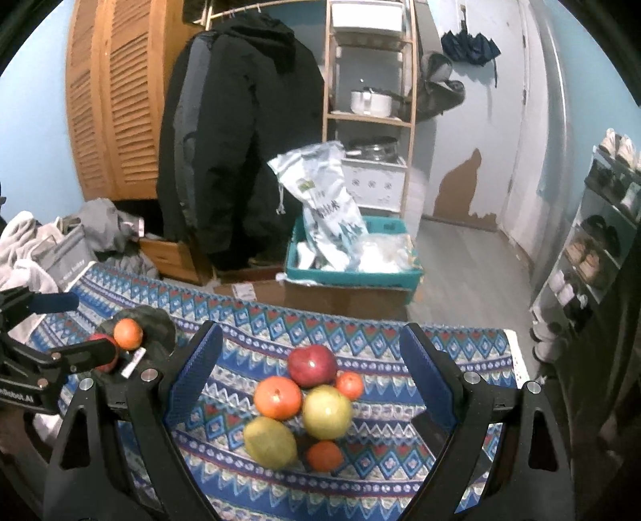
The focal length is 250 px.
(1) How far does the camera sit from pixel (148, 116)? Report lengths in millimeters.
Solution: Somewhere near 610 millimeters.
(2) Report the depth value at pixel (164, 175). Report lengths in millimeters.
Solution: 657 millimeters, roughly.
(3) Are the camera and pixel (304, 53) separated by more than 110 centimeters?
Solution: No
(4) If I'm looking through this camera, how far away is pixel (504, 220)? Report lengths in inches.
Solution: It's roughly 55.8 inches from the lens.
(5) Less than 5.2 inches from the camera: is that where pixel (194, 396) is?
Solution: Yes
